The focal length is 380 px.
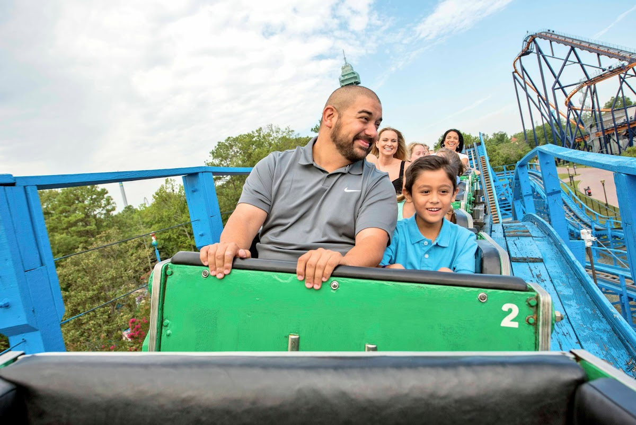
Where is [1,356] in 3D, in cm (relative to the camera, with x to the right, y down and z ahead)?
(-62, 28, 74)

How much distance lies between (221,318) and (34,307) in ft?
2.37

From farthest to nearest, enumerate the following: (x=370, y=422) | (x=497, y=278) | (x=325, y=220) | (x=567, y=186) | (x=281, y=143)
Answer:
(x=281, y=143) > (x=567, y=186) > (x=325, y=220) > (x=497, y=278) > (x=370, y=422)

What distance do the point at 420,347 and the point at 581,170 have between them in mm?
43089

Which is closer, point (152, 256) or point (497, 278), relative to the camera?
point (497, 278)

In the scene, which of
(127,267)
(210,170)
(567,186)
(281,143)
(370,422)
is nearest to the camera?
(370,422)

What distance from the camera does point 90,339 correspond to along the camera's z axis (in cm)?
1636

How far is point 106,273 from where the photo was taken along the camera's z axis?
19281 mm

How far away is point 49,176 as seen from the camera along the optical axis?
1.47 metres

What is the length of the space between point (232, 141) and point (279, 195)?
1348 inches

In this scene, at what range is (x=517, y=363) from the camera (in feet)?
1.94

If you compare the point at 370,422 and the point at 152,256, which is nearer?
the point at 370,422

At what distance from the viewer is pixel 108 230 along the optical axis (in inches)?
1096

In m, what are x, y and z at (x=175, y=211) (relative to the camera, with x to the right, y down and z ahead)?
(-12.14, -0.09, 31.92)

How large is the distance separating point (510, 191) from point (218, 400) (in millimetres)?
15703

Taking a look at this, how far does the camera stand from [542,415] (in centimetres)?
57

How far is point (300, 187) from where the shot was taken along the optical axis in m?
1.77

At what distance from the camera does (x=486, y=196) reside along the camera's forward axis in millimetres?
10211

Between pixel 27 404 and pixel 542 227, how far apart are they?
5.21 metres

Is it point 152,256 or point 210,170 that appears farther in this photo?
point 152,256

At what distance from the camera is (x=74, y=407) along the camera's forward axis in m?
0.64

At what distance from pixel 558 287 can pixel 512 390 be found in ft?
8.41

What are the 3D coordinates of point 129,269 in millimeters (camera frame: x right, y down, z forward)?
(-10190, 3087, 20250)
